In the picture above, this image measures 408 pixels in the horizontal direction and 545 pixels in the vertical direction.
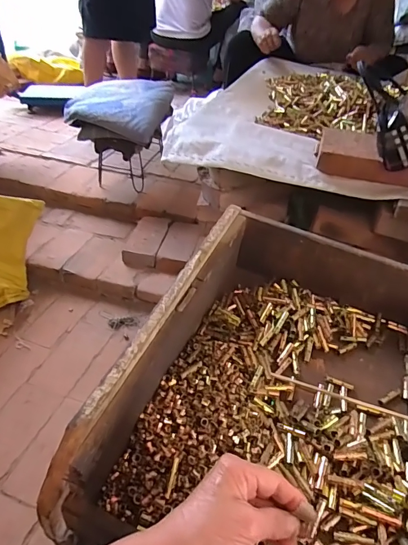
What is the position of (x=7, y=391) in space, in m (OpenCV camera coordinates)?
(-0.466, 0.283, 0.938)

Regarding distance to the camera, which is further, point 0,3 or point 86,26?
point 0,3

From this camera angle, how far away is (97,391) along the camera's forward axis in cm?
36.9

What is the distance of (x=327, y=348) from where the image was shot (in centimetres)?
60.2

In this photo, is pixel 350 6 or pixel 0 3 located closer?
pixel 350 6

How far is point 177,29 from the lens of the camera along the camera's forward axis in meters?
2.098

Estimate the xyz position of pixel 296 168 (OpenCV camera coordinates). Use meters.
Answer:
(0.198, -0.223, 0.846)

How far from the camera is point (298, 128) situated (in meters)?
0.993

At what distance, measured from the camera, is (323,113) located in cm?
103.6

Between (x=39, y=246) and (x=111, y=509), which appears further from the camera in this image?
(x=39, y=246)

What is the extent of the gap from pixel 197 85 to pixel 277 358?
2.215 meters

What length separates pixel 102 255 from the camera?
1301 mm

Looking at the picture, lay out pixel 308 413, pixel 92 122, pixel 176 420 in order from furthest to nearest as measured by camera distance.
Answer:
pixel 92 122 > pixel 308 413 > pixel 176 420

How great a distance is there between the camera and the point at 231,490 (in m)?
0.310

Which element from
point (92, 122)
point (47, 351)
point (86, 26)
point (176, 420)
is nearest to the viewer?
point (176, 420)

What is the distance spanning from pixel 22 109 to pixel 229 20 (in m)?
1.240

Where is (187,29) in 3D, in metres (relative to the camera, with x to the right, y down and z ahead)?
(-0.089, -1.298, 2.115)

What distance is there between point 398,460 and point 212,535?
0.969 feet

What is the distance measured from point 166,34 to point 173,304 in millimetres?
2075

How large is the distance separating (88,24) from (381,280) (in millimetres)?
1416

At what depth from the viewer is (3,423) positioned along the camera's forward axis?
34.65 inches

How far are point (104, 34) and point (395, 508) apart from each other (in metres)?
1.716

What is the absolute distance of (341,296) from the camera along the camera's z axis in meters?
0.669
